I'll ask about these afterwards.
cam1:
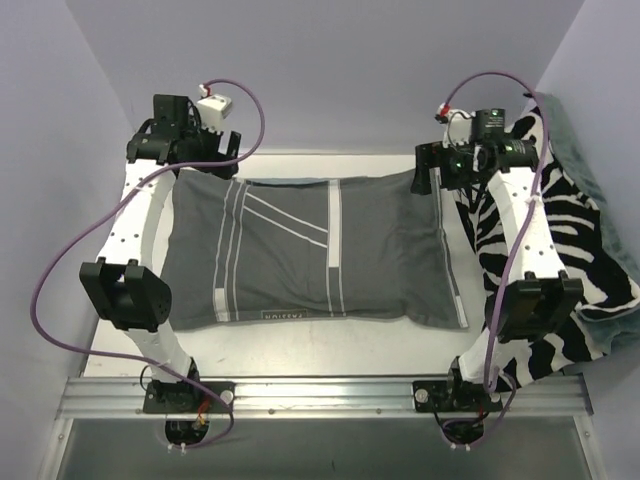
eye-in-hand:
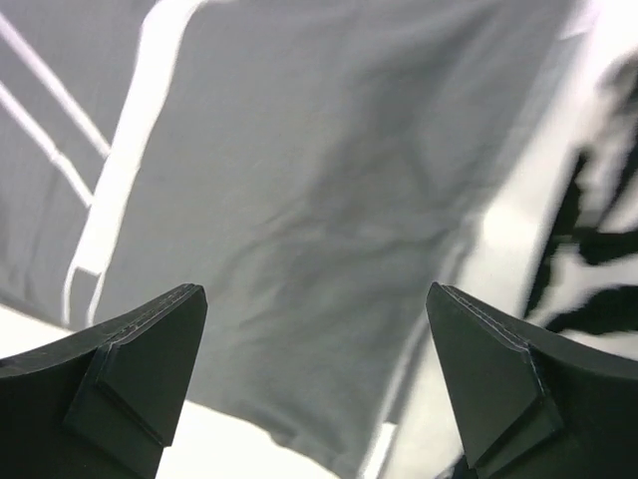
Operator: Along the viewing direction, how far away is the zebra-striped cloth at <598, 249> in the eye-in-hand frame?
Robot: 30.4 cm
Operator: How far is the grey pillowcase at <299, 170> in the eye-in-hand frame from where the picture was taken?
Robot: 34.1 cm
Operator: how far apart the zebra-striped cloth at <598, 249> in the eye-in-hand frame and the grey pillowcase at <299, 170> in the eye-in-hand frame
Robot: 24.8 cm
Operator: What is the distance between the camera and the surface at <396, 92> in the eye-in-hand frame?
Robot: 33.8 cm
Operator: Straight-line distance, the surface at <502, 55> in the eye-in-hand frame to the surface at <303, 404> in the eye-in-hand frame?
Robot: 37.7 cm
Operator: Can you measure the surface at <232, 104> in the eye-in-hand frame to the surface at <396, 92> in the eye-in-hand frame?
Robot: 14.2 cm
